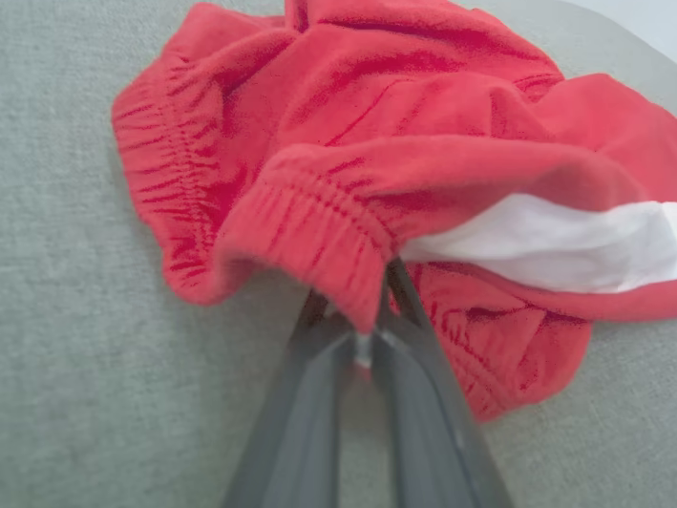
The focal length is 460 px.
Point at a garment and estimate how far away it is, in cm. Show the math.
Position in the image: (336, 88)
Edges: (165, 46), (614, 319)
Span in the image = sqrt((614 - 165)^2 + (319 - 46)^2) = 525 px
Physical span: about 19.4 cm
Distance = focal length * physical span / span in the image = 460 * 19.4 / 525 = 17.0 cm
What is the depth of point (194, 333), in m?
0.127
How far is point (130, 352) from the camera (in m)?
0.118
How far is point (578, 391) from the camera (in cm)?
16.6
